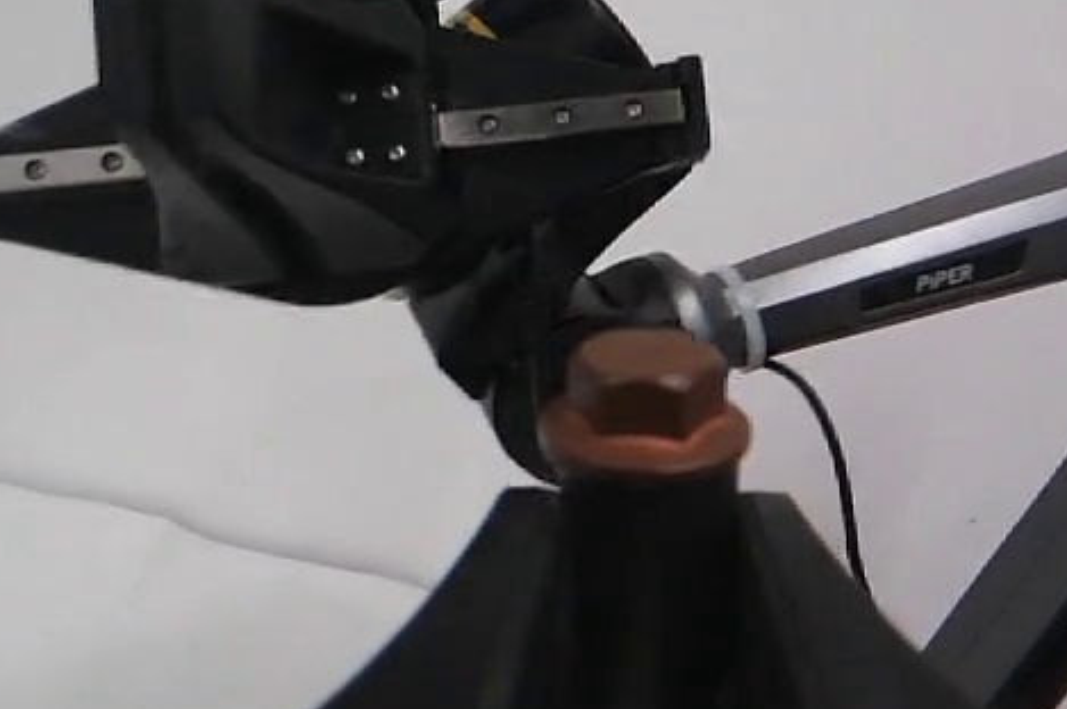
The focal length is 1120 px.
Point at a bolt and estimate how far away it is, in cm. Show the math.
Position in the image: (642, 382)
Endpoints: (567, 378), (724, 388)
Size in the image = √((724 − 567)² + (388 − 378)²) = 157 px
Actual size ≈ 1.5 cm
Distance = focal length × actual size ÷ size in the image = 1120 × 1.5 ÷ 157 = 10.7 cm
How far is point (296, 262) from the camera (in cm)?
20.9
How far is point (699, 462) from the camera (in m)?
0.10
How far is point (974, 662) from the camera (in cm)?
48.4
